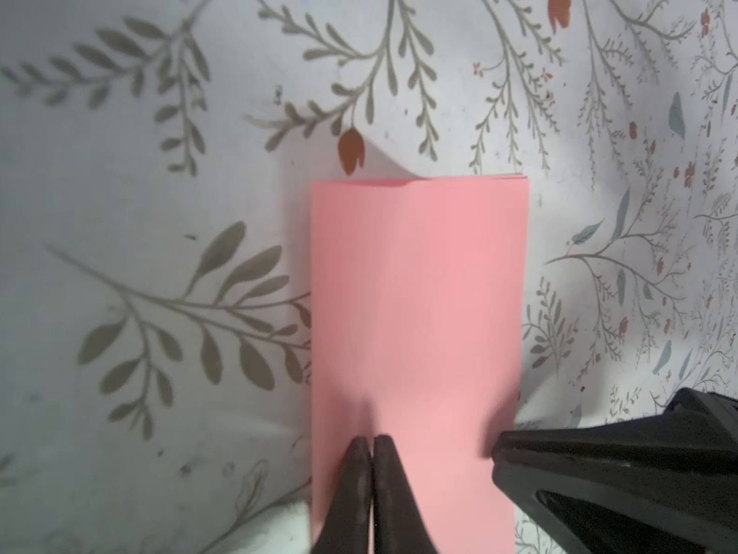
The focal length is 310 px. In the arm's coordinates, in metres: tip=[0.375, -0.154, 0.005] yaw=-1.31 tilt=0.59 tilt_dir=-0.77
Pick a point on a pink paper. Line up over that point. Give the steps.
Pink paper: at (418, 248)
Going straight down, the gripper lands at: (364, 444)
Gap right in the image: about 0.018 m
Gap up in the image: about 0.057 m
Image right, in the arm's axes = (cos(yaw), sin(yaw)) = (cos(-1.31), sin(-1.31)) = (0.258, -0.966)
Image up, in the arm's axes = (-sin(yaw), cos(yaw)) = (0.966, 0.258)
Move = gap right * image right + gap up * image up = 0.018 * (0.258, -0.966) + 0.057 * (0.966, 0.258) = (0.060, -0.003) m
New position = tip + move = (0.375, -0.154) + (0.060, -0.003) = (0.435, -0.157) m
Length of the move = sqrt(0.060^2 + (-0.003)^2) = 0.060 m
Lined up to begin with (within 0.02 m)? 0.060 >= 0.02, so no
